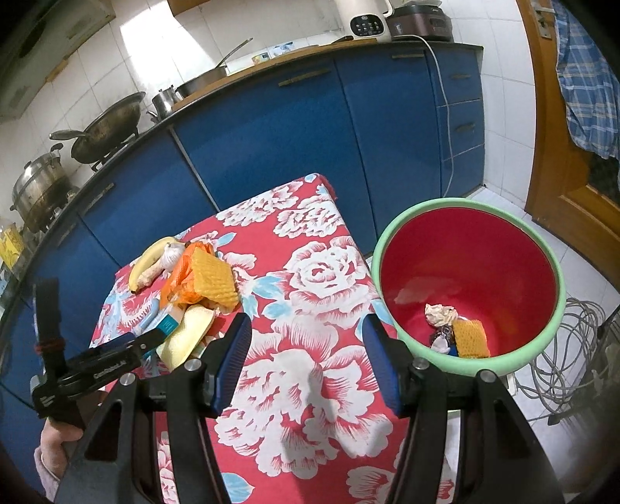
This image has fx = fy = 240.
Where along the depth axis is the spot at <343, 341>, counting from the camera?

19.6 cm.

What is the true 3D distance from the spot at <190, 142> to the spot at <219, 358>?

58.8 cm.

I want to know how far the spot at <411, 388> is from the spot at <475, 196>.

130.4 cm.

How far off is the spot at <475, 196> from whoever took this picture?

99.7 cm.

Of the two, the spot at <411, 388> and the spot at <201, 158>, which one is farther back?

The spot at <201, 158>.

